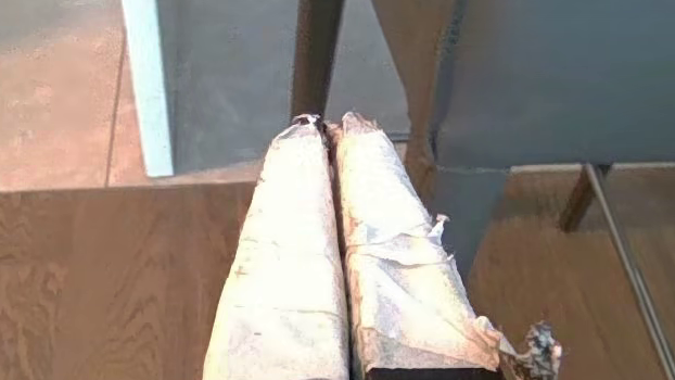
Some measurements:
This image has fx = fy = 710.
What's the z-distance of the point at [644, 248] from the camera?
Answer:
approx. 1.041 meters
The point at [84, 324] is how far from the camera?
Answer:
approx. 0.858 meters
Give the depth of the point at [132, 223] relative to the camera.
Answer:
approx. 0.978 meters
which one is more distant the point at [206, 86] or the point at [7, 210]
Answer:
the point at [206, 86]
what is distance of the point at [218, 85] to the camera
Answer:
approx. 1.213 meters
